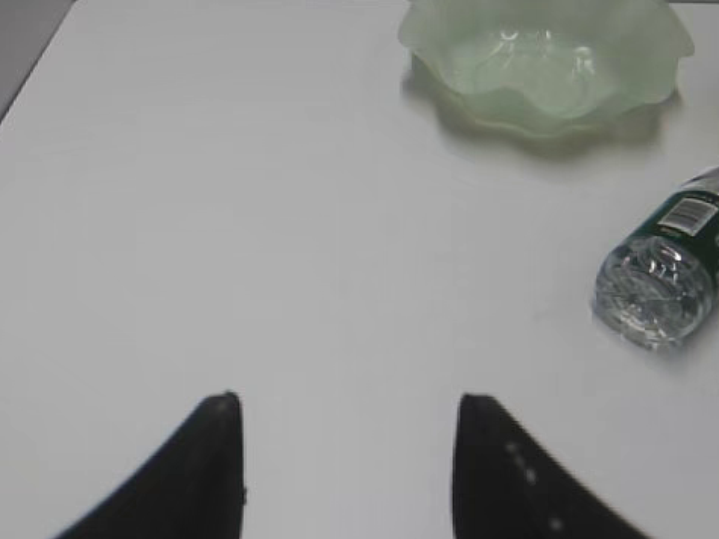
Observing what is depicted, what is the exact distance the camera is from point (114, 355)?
422mm

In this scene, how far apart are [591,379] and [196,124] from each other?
1.108ft

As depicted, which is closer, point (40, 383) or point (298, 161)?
point (40, 383)

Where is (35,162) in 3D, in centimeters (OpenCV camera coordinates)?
(-23.5, -7.7, 53.2)

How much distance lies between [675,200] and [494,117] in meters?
0.147

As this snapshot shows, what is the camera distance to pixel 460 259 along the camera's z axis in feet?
1.560

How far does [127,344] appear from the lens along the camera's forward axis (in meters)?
0.427

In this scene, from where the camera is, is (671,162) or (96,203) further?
(671,162)

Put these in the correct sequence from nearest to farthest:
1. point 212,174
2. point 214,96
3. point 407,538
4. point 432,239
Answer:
point 407,538 → point 432,239 → point 212,174 → point 214,96

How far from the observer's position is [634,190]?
522 millimetres

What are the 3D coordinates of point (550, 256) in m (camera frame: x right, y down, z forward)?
(0.121, -0.008, 0.479)

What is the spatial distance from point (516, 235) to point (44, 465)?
0.311 m

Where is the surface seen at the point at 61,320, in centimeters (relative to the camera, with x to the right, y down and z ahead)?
(-17.7, 3.0, 43.7)

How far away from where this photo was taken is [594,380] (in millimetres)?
418

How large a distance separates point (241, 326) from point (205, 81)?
258 millimetres

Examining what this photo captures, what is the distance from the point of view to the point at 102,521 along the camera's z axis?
0.080 meters

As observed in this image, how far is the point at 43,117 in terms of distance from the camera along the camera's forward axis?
0.567 meters

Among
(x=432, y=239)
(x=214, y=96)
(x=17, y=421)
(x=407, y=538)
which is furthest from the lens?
(x=214, y=96)

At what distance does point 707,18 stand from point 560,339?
0.404 m

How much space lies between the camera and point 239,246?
48.0 centimetres

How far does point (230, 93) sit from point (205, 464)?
1.750 feet

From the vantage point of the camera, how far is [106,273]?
46.2 centimetres

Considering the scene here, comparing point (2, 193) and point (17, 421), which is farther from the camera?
point (2, 193)
